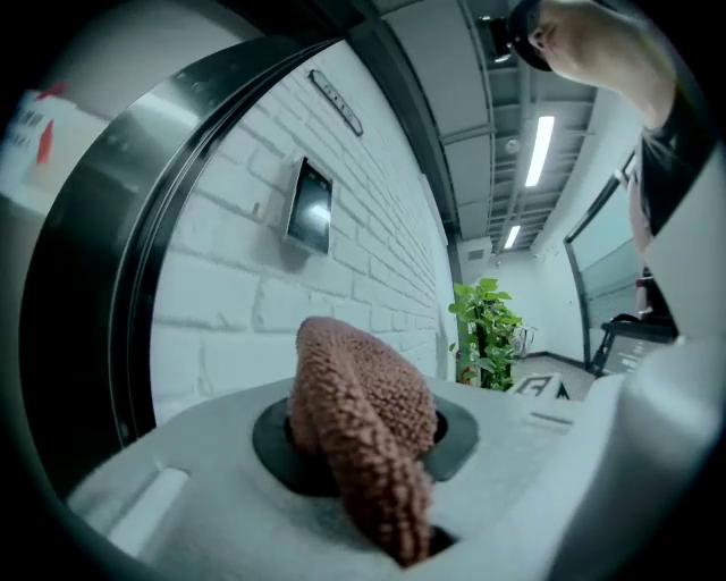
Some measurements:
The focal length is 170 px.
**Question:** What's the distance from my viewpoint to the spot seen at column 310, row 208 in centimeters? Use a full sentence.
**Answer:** The picture puts the spot seen at column 310, row 208 at a depth of 22.8 cm.

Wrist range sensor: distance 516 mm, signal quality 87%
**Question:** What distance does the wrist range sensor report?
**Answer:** 516 mm

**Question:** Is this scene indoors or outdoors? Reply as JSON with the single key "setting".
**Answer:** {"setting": "indoors"}

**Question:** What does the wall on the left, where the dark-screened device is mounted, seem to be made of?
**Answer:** Painted brick

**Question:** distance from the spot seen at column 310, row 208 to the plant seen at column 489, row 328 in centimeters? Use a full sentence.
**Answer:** Between the spot seen at column 310, row 208 and the plant seen at column 489, row 328, the distance is 149.4 cm.

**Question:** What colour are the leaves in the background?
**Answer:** The leaves are green.

